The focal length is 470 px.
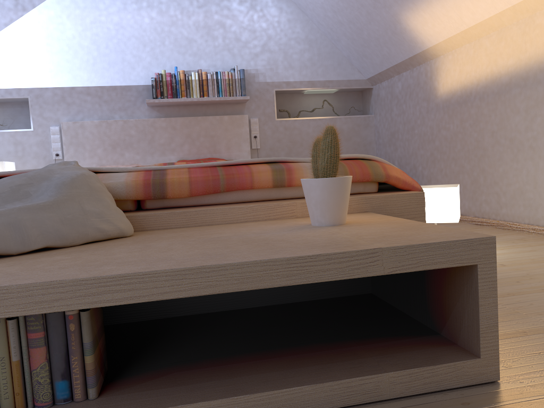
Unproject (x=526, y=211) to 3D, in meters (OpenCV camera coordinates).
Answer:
(1.51, 0.05, 2.79)

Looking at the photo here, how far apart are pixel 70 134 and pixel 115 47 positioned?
0.88 metres

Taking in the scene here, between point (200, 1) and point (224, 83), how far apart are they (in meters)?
0.83

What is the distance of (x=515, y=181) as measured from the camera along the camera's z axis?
2.87 m

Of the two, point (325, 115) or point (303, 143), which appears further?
point (325, 115)

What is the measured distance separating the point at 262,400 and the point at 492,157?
106 inches

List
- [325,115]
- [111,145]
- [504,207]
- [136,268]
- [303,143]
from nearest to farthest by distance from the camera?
[136,268] < [504,207] < [111,145] < [303,143] < [325,115]

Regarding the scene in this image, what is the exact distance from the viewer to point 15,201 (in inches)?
47.8

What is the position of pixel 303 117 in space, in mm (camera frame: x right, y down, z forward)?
(325, -903, 4930)

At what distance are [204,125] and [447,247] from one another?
11.9 feet

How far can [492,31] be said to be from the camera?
2955 mm

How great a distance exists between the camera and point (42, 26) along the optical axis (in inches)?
162

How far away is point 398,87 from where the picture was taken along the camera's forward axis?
4224mm

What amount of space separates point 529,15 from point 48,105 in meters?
3.75

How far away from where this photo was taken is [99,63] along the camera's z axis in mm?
4220

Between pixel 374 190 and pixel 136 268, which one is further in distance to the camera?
pixel 374 190

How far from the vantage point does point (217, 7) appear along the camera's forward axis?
14.4 feet

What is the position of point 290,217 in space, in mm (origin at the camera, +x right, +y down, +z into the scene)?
(59, 42, 1529)

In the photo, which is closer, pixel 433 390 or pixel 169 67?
pixel 433 390

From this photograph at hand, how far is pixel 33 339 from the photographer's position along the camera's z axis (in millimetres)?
855

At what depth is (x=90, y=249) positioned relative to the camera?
1126 millimetres

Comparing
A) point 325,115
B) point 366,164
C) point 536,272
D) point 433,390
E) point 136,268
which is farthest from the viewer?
point 325,115

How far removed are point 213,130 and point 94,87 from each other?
44.0 inches
